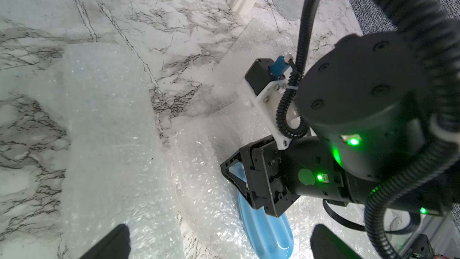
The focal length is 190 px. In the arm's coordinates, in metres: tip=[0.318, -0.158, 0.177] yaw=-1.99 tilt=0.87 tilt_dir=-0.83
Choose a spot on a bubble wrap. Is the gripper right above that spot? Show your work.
Bubble wrap: pixel (117, 182)
Where the gripper would land: (174, 213)
Gap right in the picture: about -0.052 m
Gap up in the picture: about 0.025 m
Picture right, in the arm's axes = (cos(yaw), sin(yaw)) = (cos(-1.99), sin(-1.99)) = (-0.407, -0.913)
Picture up, in the arm's axes = (-sin(yaw), cos(yaw)) = (0.913, -0.407)
Move = gap right * picture right + gap up * picture up = -0.052 * (-0.407, -0.913) + 0.025 * (0.913, -0.407) = (0.044, 0.037) m
Target = tip + move = (0.318, -0.158) + (0.044, 0.037) = (0.362, -0.121) m
Length of the move = sqrt(0.044^2 + 0.037^2) = 0.057 m
Lined up (within 0.02 m)? 0.057 >= 0.02, so no
